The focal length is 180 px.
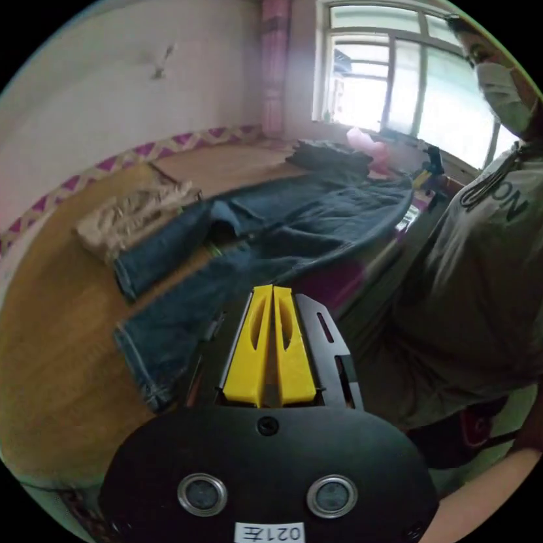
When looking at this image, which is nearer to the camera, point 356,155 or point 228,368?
point 228,368

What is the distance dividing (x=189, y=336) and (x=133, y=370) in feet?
0.33

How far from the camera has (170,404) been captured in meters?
0.17

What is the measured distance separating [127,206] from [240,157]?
0.90 m

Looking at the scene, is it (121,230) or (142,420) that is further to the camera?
(121,230)

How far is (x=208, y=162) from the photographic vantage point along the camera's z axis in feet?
3.55

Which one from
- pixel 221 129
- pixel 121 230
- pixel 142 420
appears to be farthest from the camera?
pixel 221 129

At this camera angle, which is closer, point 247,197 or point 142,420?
point 142,420

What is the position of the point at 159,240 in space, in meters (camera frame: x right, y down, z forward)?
(-0.244, -0.071, 0.361)

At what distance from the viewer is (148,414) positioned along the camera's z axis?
0.16 meters

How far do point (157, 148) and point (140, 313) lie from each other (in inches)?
80.99

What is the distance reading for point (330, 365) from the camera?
68mm

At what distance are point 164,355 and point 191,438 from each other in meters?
0.23

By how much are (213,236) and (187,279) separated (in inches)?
5.55

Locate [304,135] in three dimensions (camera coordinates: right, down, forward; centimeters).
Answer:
(36.4, -153.7, 175.4)

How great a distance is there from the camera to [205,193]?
2.096ft

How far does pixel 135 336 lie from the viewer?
0.23 metres

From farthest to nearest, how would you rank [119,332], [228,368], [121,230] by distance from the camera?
[121,230]
[119,332]
[228,368]

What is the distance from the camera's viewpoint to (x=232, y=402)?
2.24 inches

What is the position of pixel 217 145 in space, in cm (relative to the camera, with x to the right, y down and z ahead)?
(-58.1, -137.8, 171.1)

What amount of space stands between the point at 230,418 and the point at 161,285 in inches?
13.02

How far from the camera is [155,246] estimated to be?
35.2 centimetres

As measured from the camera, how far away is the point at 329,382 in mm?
61
